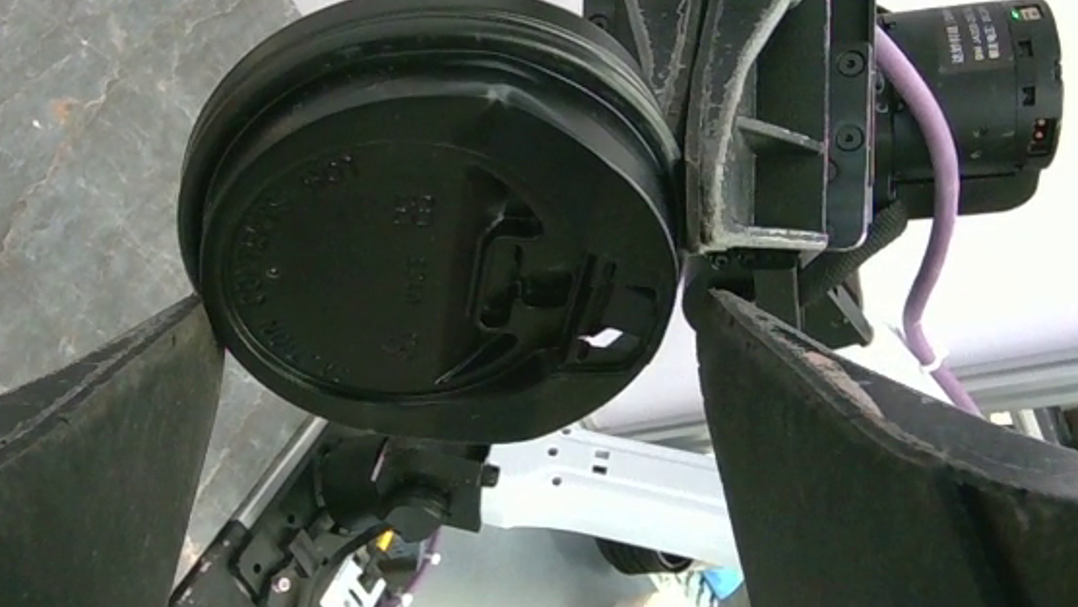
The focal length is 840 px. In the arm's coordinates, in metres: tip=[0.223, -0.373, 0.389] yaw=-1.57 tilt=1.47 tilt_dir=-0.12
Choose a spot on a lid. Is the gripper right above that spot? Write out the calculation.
Lid: pixel (437, 227)
Going straight down, the gripper lands at: (456, 312)
Error right in the picture ~ -0.024 m
Error up in the picture ~ 0.001 m
Picture right, in the arm's axes = (cos(yaw), sin(yaw)) = (cos(-1.57), sin(-1.57)) = (0.001, -1.000)
Picture up, in the arm's axes = (-sin(yaw), cos(yaw)) = (1.000, 0.001)
Move = error right * picture right + error up * picture up = -0.024 * (0.001, -1.000) + 0.001 * (1.000, 0.001) = (0.001, 0.024) m
Goal = tip + move = (0.223, -0.373) + (0.001, 0.024) = (0.224, -0.349) m
Distance to move = sqrt(0.001**2 + 0.024**2) = 0.024 m
Lined up (within 0.02 m)? 0.024 >= 0.02, so no
